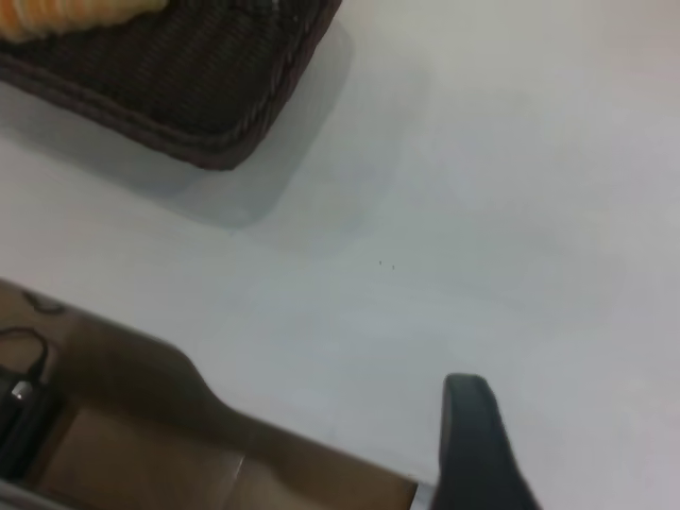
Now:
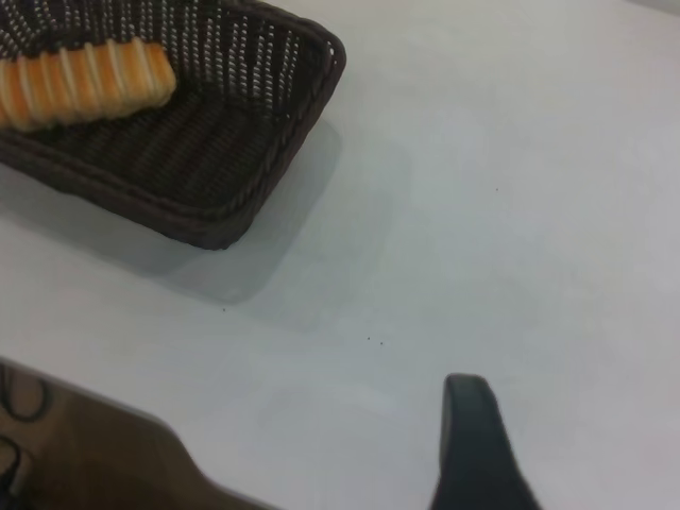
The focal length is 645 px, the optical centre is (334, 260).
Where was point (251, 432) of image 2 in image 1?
[262, 357]
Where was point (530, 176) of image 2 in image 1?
[556, 86]
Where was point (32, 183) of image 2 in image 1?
[29, 97]
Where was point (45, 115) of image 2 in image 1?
[36, 24]
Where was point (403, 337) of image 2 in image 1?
[414, 262]
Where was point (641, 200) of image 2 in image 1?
[673, 112]
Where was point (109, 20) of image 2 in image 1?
out of view
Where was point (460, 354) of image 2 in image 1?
[472, 279]
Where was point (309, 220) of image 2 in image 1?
[319, 137]
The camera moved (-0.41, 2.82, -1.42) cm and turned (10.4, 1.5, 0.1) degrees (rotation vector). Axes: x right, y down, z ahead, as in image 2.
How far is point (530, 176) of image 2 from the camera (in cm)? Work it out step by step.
Same point in image 1: (556, 86)
Lens distortion: small
Without the rotation = (556, 86) rotated by (-10.4, -1.5, -0.1) degrees = (530, 208)
Parallax in y = 208 - 176 = 32 px
Pixels from centre = 208 - 260 = -52 px
Depth = (focal length · move down - pixels from centre · move ahead) / parallax = (645 · 2.82 - (-52) · (-1.42)) / 32 = (1818.9 - 73.84) / 32 = 1745.06 / 32 = 54.5 cm
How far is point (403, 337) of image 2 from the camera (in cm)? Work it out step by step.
Same point in image 1: (414, 262)
Lens distortion: small
Without the rotation = (414, 262) rotated by (-10.4, -1.5, -0.1) degrees = (398, 380)
Parallax in y = 380 - 337 = 43 px
Pixels from centre = 380 - 260 = 120 px
Depth = (focal length · move down - pixels from centre · move ahead) / parallax = (645 · 2.82 - 120 · (-1.42)) / 43 = (1818.9 - (-170.4)) / 43 = 1989.3 / 43 = 46.3 cm
